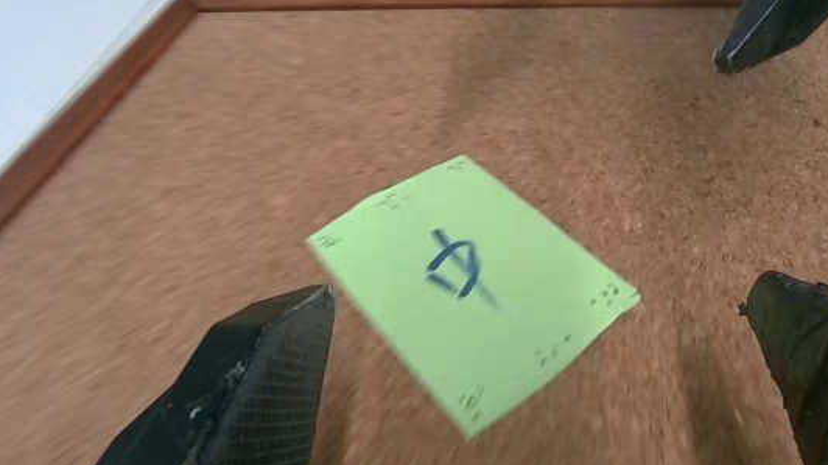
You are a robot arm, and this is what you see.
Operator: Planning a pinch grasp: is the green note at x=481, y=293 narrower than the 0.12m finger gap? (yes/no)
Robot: yes
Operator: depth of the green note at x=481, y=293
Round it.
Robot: roughly 6in
